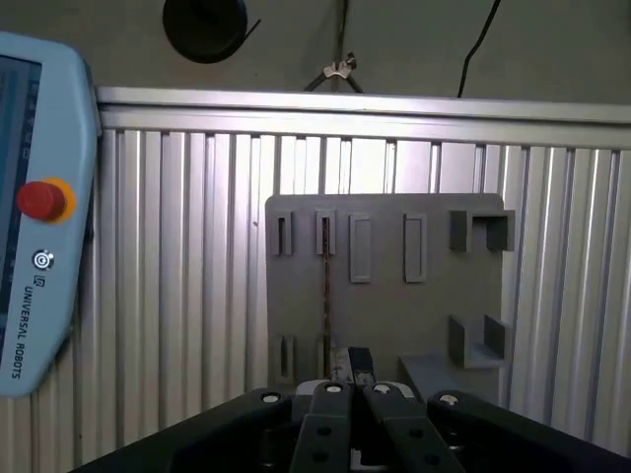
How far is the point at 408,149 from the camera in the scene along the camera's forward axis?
0.34m

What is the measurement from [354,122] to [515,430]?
0.28 m

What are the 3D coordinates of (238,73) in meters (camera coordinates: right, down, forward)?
(-0.224, -0.481, 1.114)

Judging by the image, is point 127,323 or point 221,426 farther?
point 127,323

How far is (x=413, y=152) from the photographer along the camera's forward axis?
13.38 inches

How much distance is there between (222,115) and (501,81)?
1034 mm

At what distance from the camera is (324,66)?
110.6cm

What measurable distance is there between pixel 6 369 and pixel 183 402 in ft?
0.48

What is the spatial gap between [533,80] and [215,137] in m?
1.10

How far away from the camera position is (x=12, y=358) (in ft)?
1.05

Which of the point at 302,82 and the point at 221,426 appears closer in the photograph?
the point at 221,426

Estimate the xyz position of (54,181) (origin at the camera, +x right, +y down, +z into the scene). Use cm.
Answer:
(-20.9, -4.7, 30.8)

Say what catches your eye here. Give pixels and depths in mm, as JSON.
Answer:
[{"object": "pendant", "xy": [39, 227], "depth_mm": 311}]

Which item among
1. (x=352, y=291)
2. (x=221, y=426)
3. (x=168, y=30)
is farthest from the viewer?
(x=168, y=30)

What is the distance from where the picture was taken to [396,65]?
1101 millimetres

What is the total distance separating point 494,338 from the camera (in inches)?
12.82

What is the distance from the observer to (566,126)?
340 mm

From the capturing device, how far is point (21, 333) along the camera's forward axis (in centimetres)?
31.8
